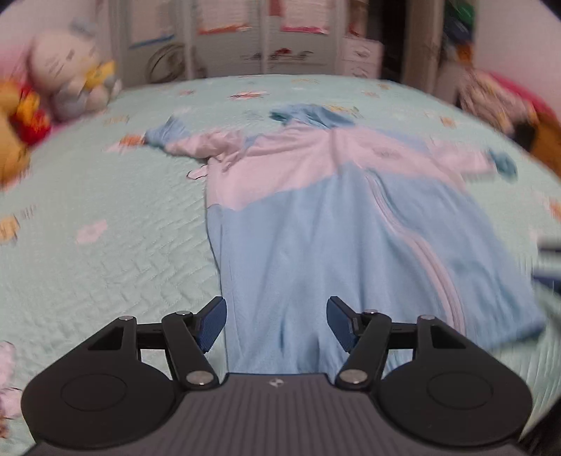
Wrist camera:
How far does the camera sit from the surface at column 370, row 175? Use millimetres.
about 373 millimetres
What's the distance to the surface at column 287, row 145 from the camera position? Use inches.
about 17 inches
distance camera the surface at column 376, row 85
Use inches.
about 45 inches
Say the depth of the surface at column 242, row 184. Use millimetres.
about 346 millimetres
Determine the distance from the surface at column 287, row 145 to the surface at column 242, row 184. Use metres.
about 0.14 metres
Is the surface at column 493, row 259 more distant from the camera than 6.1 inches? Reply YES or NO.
YES
